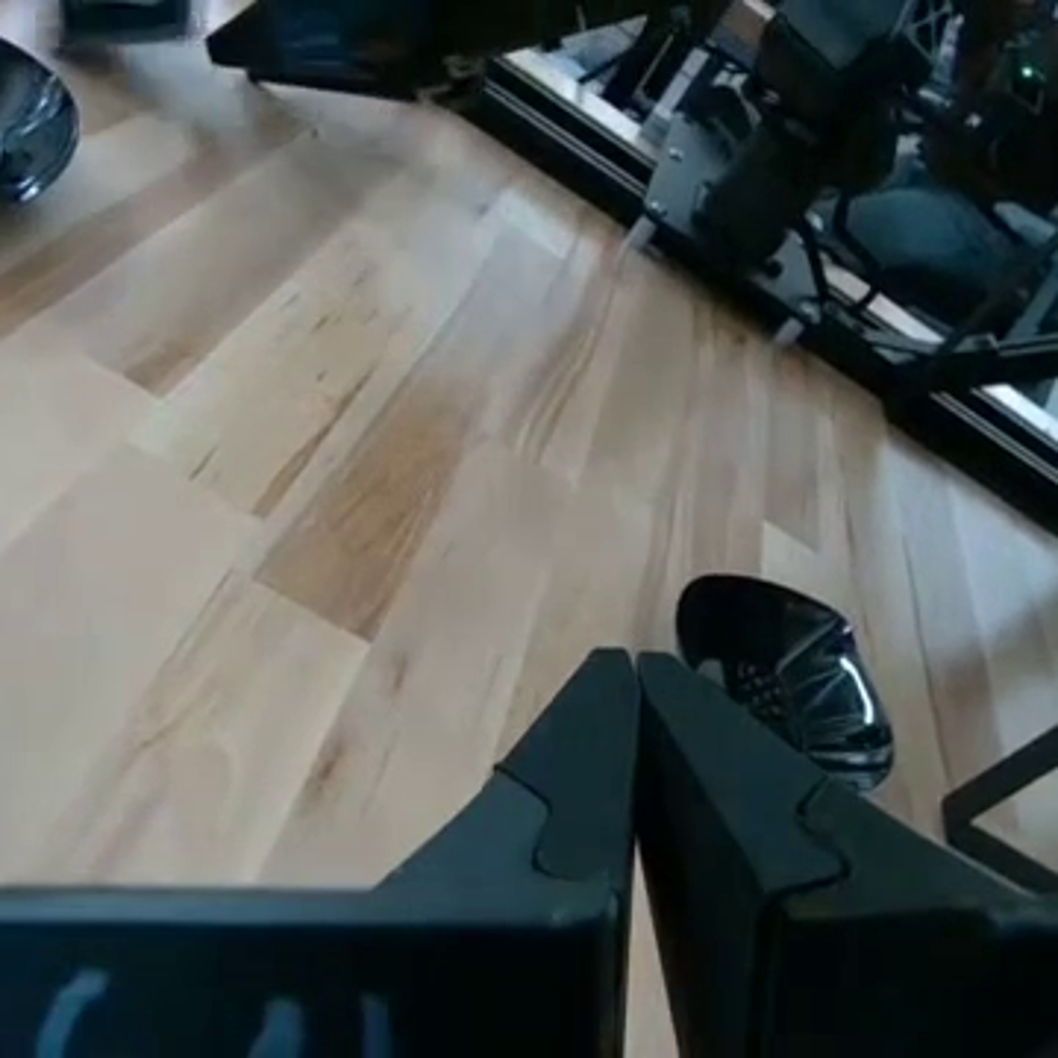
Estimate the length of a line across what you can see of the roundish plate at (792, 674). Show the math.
Real size ≈ 8.8 cm
Edge pixels: (690, 579), (892, 741)
Apparent size = √((892 - 690)² + (741 - 579)²) = 259 px
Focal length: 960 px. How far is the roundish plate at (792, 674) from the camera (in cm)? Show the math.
Distance = focal length · real size / apparent size = 960 · 8.8 / 259 = 32.6 cm
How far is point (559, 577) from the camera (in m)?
0.333
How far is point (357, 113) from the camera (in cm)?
47.8
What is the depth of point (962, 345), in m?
0.583
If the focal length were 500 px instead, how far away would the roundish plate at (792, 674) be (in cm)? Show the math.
Distance = focal length · real size / apparent size = 500 · 8.8 / 259 = 17.0 cm
